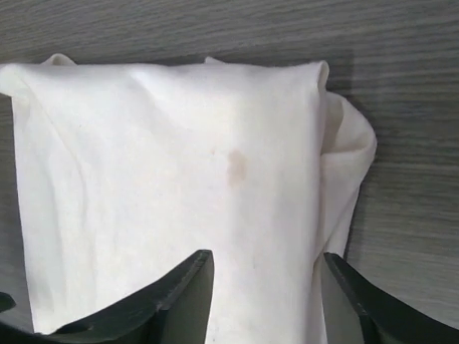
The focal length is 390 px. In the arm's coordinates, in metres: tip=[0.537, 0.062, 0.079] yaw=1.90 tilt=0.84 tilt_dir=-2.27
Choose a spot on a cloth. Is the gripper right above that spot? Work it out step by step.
Cloth: at (149, 164)
Spot straight below the gripper: (303, 240)
Gap right in the image: about -0.093 m
Gap up in the image: about 0.031 m
Image right, in the arm's axes = (cos(yaw), sin(yaw)) = (cos(1.90), sin(1.90)) = (-0.323, 0.946)
Image up, in the arm's axes = (-sin(yaw), cos(yaw)) = (-0.946, -0.323)
Move = gap right * image right + gap up * image up = -0.093 * (-0.323, 0.946) + 0.031 * (-0.946, -0.323) = (0.001, -0.098) m
Goal = tip + move = (0.537, 0.062) + (0.001, -0.098) = (0.538, -0.036) m
Length of the move = sqrt(0.001^2 + (-0.098)^2) = 0.098 m
Lined up (within 0.02 m)? 0.098 >= 0.02, so no
